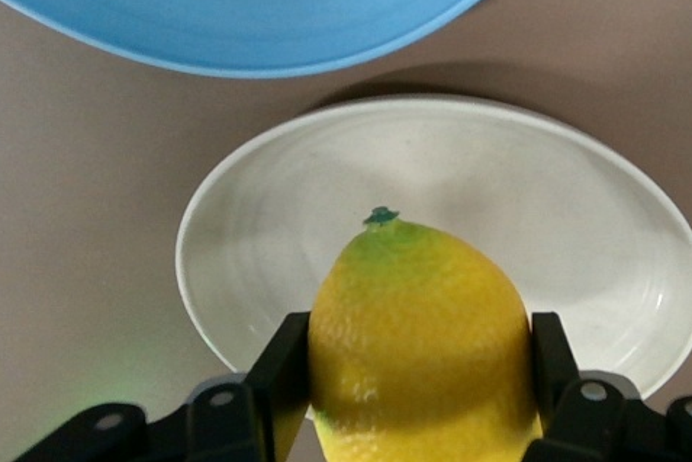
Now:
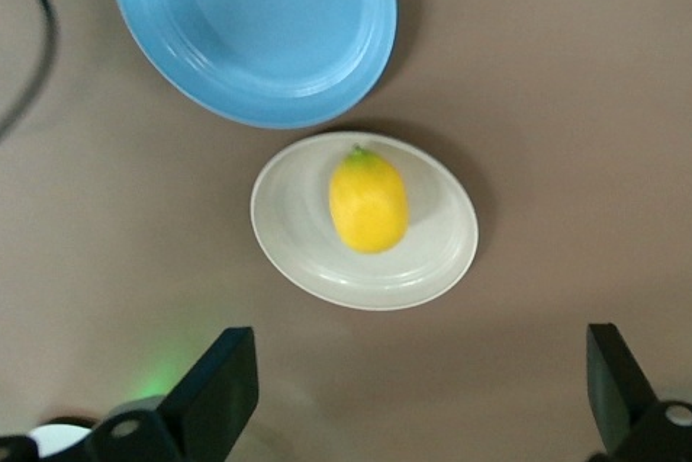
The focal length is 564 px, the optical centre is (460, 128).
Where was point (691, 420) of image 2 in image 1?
on the gripper
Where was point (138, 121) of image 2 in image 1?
out of view
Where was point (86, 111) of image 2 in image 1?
out of view
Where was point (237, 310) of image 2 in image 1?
hidden
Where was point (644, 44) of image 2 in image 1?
out of view
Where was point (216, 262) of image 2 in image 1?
[120, 355]
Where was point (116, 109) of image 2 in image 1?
out of view
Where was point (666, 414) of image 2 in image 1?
on the gripper
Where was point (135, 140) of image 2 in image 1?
out of view
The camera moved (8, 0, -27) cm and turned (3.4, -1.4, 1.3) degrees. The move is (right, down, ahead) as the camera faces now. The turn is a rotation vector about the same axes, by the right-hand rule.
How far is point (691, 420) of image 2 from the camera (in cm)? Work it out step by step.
Match in image 1: it moves with the camera, so can't triangulate
Estimated depth ≈ 10.2 cm
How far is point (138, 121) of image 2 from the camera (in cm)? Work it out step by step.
Match in image 1: out of view, so can't triangulate
Estimated depth ≈ 45.7 cm
